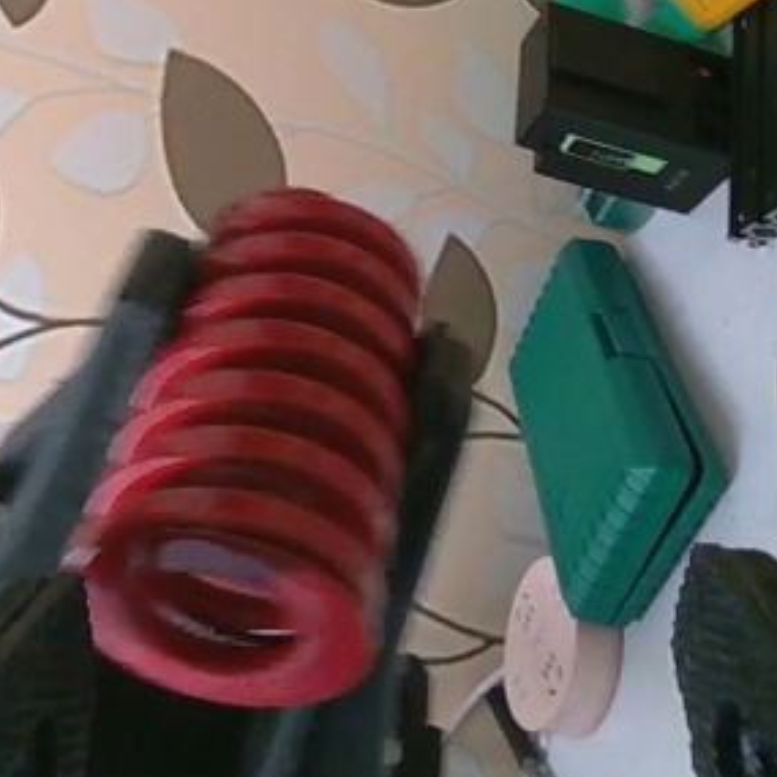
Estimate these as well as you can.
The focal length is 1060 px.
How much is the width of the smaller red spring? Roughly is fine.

30 millimeters

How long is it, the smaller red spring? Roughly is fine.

57 millimeters

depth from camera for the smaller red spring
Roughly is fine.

98 millimeters

